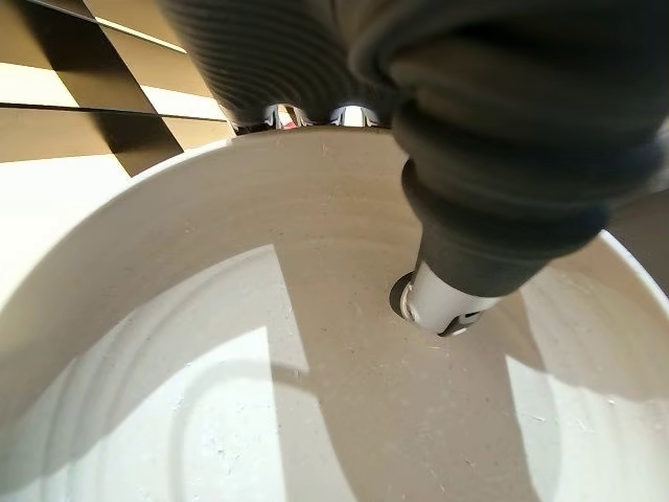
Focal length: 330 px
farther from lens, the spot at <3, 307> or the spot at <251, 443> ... spot at <251, 443>
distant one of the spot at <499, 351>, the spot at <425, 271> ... spot at <499, 351>
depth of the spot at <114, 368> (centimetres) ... 11.6
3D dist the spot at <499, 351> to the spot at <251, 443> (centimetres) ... 9.3
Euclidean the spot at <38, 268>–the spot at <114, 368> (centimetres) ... 4.2
